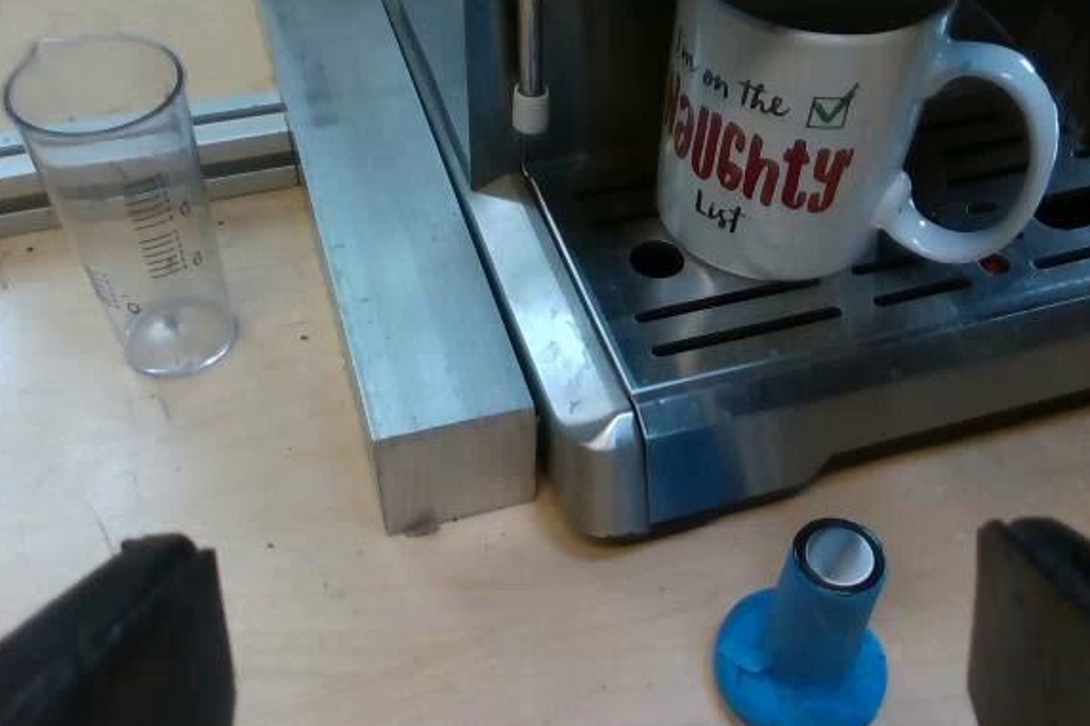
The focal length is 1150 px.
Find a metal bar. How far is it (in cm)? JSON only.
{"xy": [366, 208], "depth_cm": 41.4}
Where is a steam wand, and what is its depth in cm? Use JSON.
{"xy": [524, 10], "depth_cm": 36.7}
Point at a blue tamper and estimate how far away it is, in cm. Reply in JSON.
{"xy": [808, 639], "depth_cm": 31.1}
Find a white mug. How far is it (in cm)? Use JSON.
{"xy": [816, 124], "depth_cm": 33.5}
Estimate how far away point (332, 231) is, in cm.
40.5
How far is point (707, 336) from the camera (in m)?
0.369
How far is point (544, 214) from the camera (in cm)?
40.5
